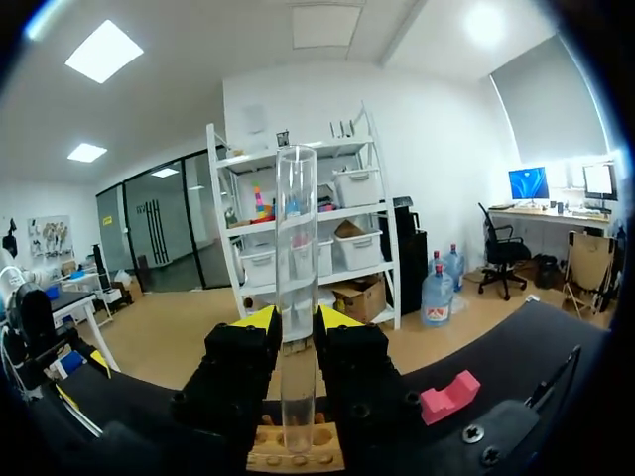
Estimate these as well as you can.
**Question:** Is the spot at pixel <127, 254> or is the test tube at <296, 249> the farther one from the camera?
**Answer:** the spot at pixel <127, 254>

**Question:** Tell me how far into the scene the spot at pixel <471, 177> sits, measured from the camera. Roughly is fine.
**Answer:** 176 centimetres

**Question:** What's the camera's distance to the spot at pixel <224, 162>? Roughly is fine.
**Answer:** 129 centimetres

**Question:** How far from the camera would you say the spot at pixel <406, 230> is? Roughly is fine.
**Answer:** 163 centimetres

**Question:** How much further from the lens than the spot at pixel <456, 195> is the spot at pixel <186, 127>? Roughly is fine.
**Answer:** 81 centimetres

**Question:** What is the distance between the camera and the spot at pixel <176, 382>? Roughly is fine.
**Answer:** 104 centimetres

